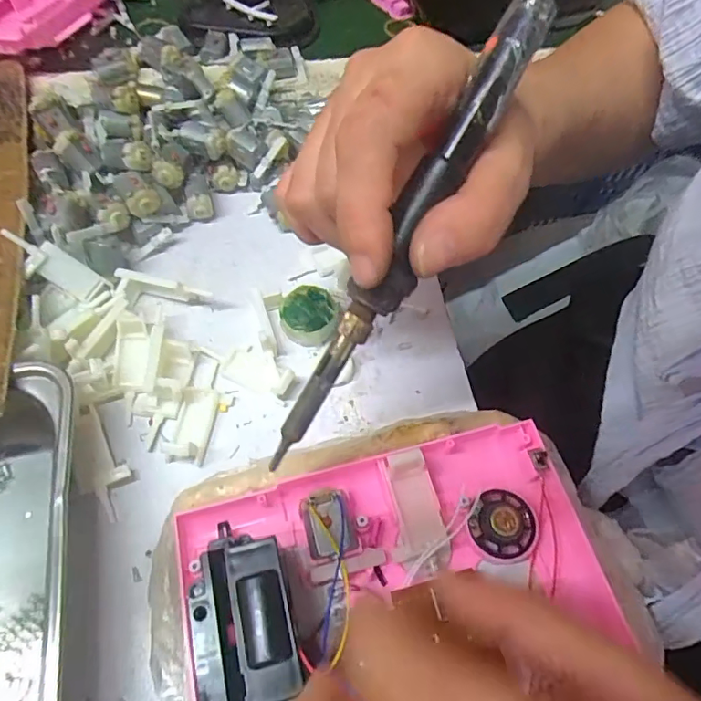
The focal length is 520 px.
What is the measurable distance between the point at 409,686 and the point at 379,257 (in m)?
0.111

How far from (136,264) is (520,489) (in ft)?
0.847

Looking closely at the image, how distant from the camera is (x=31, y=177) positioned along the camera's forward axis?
319mm

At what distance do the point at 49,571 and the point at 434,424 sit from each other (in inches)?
7.22

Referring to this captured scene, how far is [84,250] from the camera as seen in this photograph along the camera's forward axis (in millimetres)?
296

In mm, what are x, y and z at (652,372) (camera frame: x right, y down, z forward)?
(147, 11, 253)

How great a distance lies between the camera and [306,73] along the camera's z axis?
402mm

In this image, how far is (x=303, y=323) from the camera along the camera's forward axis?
0.961 ft

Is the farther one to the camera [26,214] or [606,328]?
[606,328]

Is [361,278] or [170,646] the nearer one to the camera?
[361,278]

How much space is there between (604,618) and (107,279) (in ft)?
0.986

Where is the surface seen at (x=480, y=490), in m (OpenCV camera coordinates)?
(0.058, 0.063, 0.232)

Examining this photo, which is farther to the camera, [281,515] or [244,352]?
[244,352]

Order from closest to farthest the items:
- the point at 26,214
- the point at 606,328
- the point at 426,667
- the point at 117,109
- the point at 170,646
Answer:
the point at 426,667 → the point at 170,646 → the point at 26,214 → the point at 117,109 → the point at 606,328

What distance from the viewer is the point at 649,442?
241 mm

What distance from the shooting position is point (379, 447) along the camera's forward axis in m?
0.233

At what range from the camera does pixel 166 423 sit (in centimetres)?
27.5

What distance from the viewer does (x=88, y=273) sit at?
29.4 centimetres

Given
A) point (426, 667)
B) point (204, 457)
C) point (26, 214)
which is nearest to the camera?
point (426, 667)

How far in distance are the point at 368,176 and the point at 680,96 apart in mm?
230

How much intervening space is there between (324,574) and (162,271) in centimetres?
21.2

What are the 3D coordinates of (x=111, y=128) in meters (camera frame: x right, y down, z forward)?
(-0.155, -0.145, 0.337)

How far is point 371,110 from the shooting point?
5.97 inches
